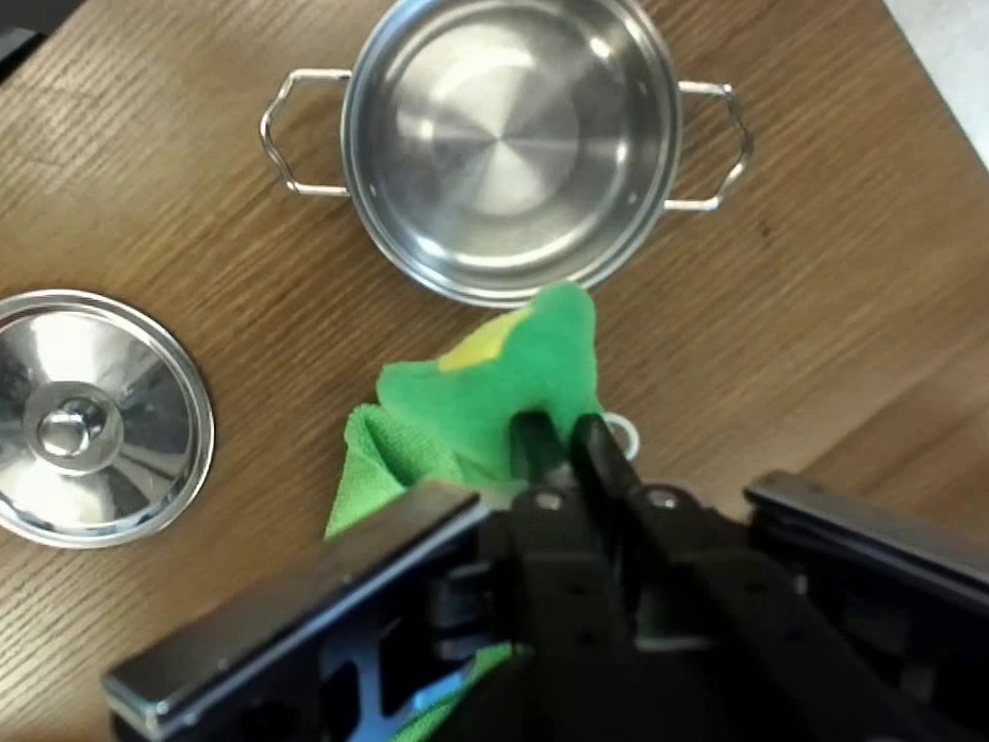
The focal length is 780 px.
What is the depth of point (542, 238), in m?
0.27
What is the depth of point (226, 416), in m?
0.29
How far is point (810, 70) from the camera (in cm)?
25.7
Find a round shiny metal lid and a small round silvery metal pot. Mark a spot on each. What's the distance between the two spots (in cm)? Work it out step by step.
Round shiny metal lid: pixel (76, 424), depth ≈ 28.3 cm
Small round silvery metal pot: pixel (510, 126), depth ≈ 25.8 cm
Gap across the image ≈ 18.4 cm
Depth gap = 28.3 - 25.8 = 2.5 cm
Total distance = sqrt(gap across the image^2 + depth gap^2) = sqrt(18.4^2 + 2.5^2) = 18.6 cm
